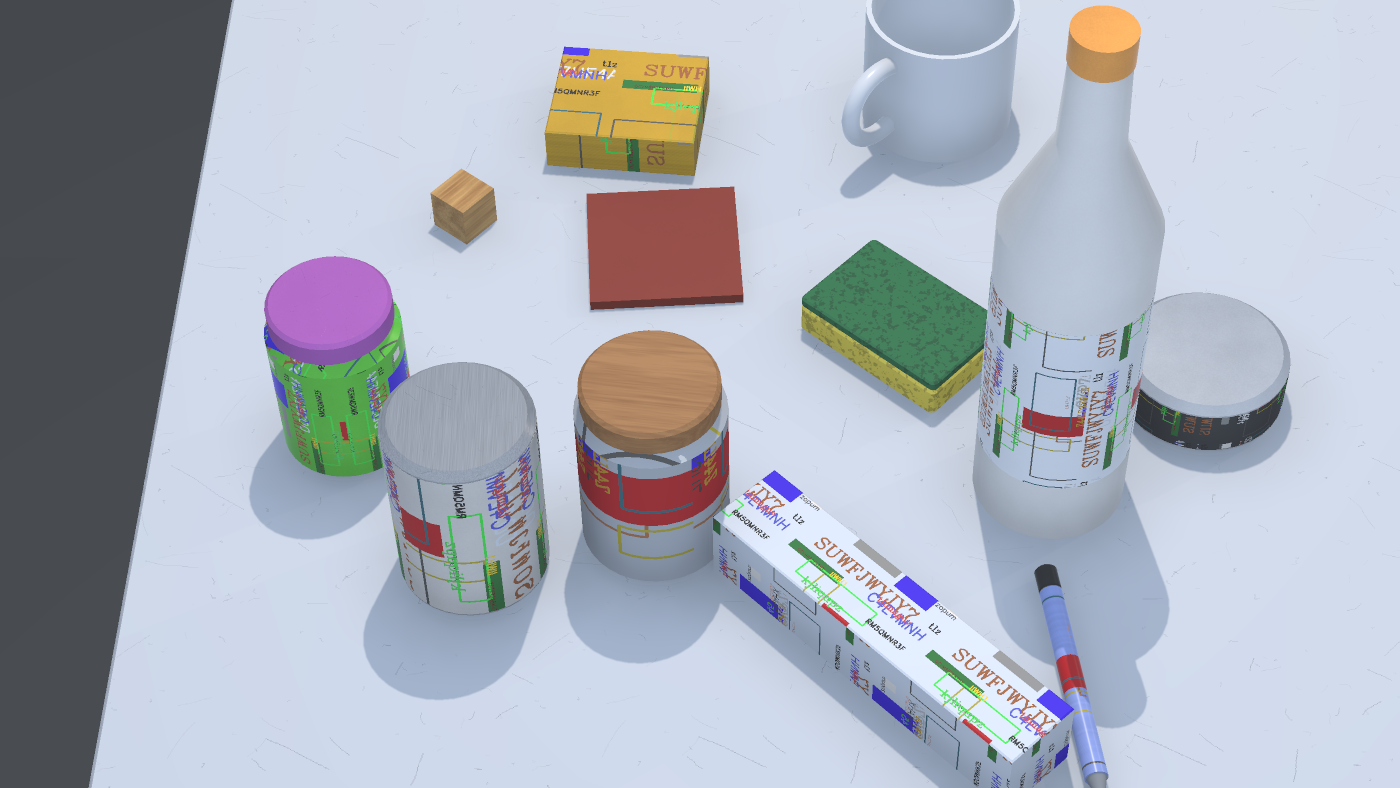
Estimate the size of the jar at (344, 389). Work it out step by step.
Actual size ≈ 11.3 cm
Opposite edges: (318, 258), (362, 474)
Apparent size = √((362 - 318)² + (474 - 258)²) = 220 px
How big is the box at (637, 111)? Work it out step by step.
Actual size ≈ 8.7 cm
Opposite edges: (551, 105), (704, 116)
Apparent size = √((704 - 551)² + (116 - 105)²) = 153 px
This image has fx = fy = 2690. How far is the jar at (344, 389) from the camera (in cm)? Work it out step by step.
Depth = focal length · actual size / apparent size = 2690 · 11.3 / 220 = 138.2 cm
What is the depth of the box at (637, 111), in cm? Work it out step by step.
Depth = focal length · actual size / apparent size = 2690 · 8.7 / 153 = 153.0 cm
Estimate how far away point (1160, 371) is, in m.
1.358
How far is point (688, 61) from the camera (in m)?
1.528
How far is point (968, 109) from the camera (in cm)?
148.2
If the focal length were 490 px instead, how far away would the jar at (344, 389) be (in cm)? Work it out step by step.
Depth = focal length · actual size / apparent size = 490 · 11.3 / 220 = 25.2 cm
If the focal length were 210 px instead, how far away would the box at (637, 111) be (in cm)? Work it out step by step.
Depth = focal length · actual size / apparent size = 210 · 8.7 / 153 = 11.9 cm
